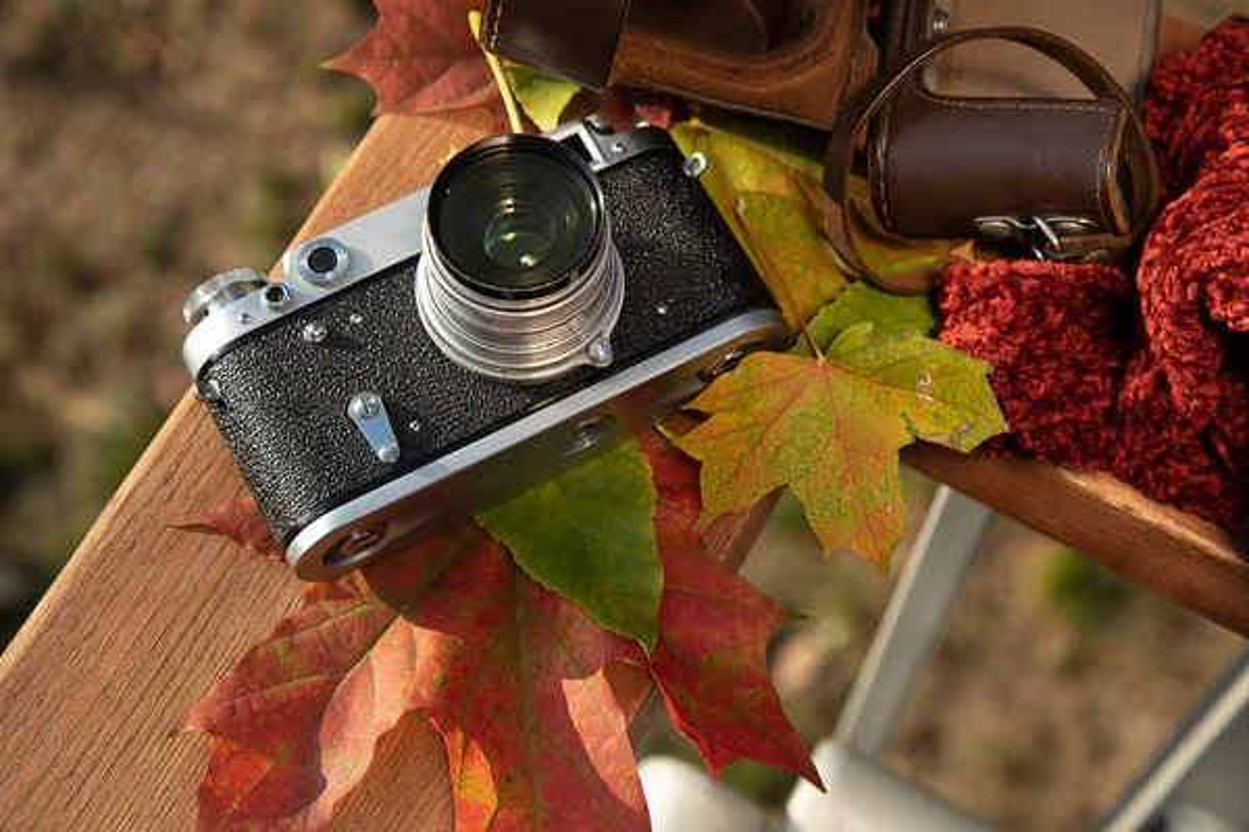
Prompt: How far is the camera lens at pixel column 519, row 261 from where the picture was taken? Answer in cm.
Response: approximately 51.6cm

Prompt: Width across the camera lens at pixel column 519, row 261, please. Answer in cm.
Response: approximately 4.8cm

Prompt: What would the metal buckle measure tip to tip? Answer in cm.
Response: approximately 3.0cm

Prompt: Please tell me how long the vintage rangefinder camera is. Answer in cm.
Response: approximately 13.3cm

Prompt: What is the direct line distance between the vintage rangefinder camera at pixel column 471, row 335 and the metal buckle at pixel column 1037, row 234? Answer in cm.
Response: approximately 15.0cm

